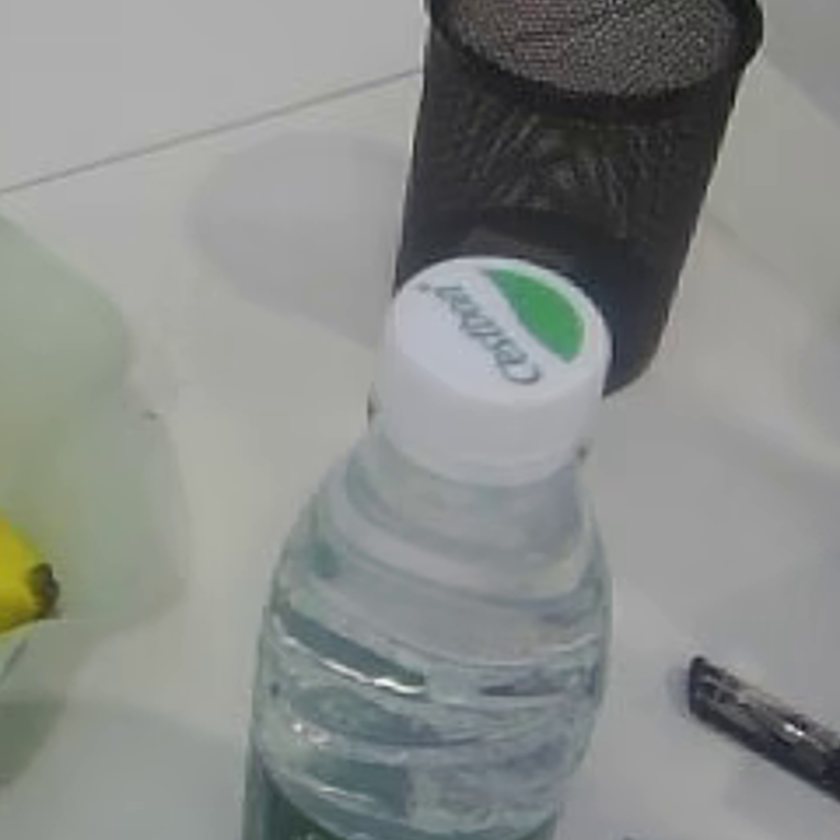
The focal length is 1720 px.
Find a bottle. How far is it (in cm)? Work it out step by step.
Position in the image: (432, 638)
Opposite edges: (261, 643), (603, 672)
Apparent size = sqrt((603 - 261)**2 + (672 - 643)**2) = 343 px
True size ~ 5.6 cm
Distance = focal length * true size / apparent size = 1720 * 5.6 / 343 = 28.1 cm
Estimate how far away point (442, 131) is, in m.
0.445
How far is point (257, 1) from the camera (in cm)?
60.7
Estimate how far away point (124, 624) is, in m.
0.424
